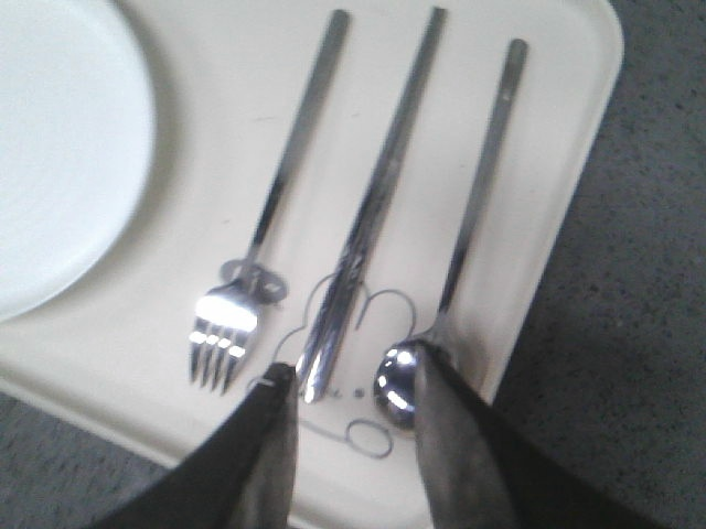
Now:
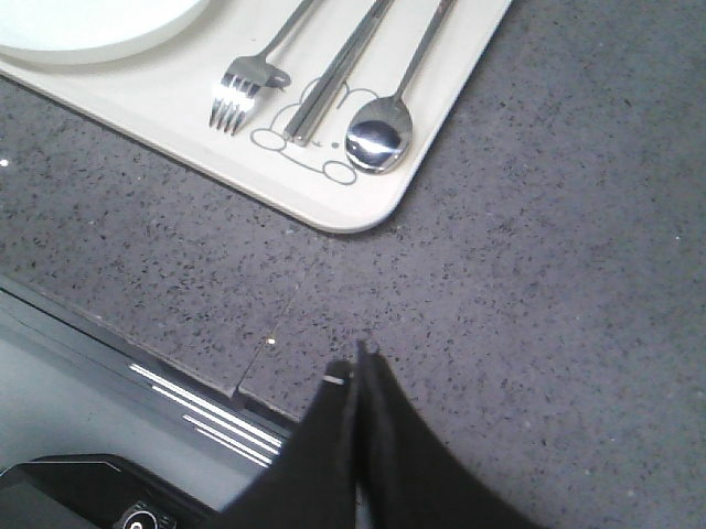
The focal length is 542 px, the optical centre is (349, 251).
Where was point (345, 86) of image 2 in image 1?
[364, 288]
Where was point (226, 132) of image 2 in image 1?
[215, 389]
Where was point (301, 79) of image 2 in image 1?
[302, 282]
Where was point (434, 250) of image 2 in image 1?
out of view
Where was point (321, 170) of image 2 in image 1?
[345, 436]
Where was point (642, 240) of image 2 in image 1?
out of view
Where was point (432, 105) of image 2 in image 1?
[495, 308]
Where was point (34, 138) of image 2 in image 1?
out of view
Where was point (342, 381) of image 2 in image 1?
on the gripper
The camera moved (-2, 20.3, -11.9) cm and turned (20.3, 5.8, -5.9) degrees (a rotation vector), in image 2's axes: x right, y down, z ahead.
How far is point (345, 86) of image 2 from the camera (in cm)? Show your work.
Match in image 1: (364, 288)
Lens distortion: small
Without the rotation = (364, 288) rotated by (-20.3, -5.8, 5.9) degrees = (292, 493)
Parallax in y = 493 - 86 = 407 px
Pixels from centre = 493 - 251 = 242 px
Depth = (focal length * move down - pixels from centre * move ahead) / parallax = (542 * 20.3 - 242 * (-11.9)) / 407 = (11002.6 - (-2879.8)) / 407 = 13882.4 / 407 = 34.1 cm
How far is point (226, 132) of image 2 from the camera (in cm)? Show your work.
Match in image 1: (215, 389)
Lens distortion: small
Without the rotation = (215, 389) rotated by (-20.3, -5.8, 5.9) degrees = (97, 612)
Parallax in y = 612 - 132 = 480 px
Pixels from centre = 612 - 251 = 361 px
Depth = (focal length * move down - pixels from centre * move ahead) / parallax = (542 * 20.3 - 361 * (-11.9)) / 480 = (11002.6 - (-4295.9)) / 480 = 15298.5 / 480 = 31.9 cm
